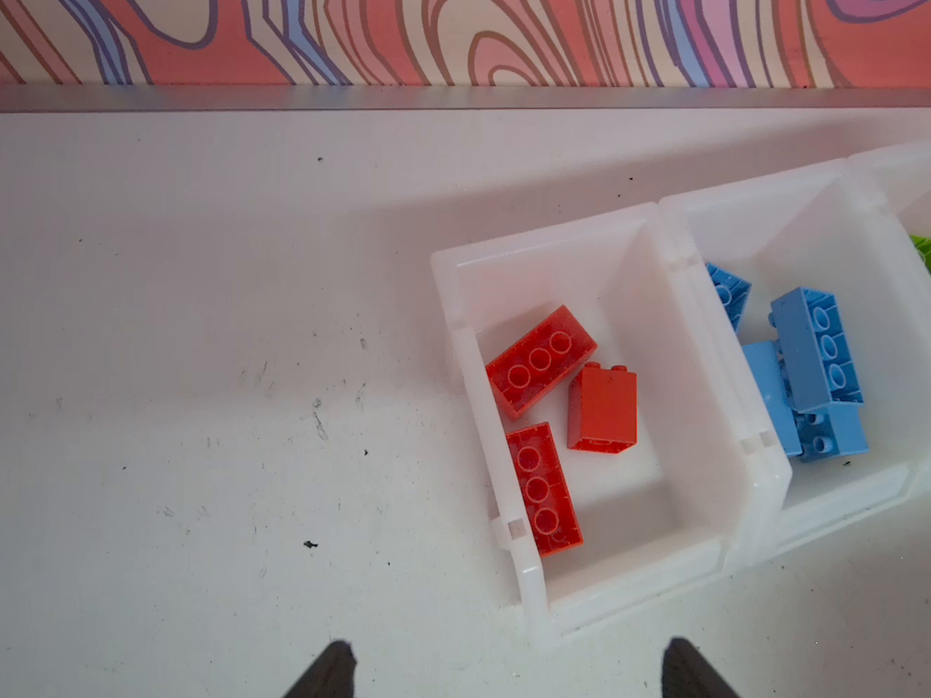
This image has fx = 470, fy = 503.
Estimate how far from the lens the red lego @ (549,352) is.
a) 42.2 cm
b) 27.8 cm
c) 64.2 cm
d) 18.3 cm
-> b
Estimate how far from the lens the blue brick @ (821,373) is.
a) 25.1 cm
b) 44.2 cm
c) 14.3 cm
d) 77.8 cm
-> a
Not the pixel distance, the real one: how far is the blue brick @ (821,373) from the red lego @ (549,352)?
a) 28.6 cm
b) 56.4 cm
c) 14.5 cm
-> c
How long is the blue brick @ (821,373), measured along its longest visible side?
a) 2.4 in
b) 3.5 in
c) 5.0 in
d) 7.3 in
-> a
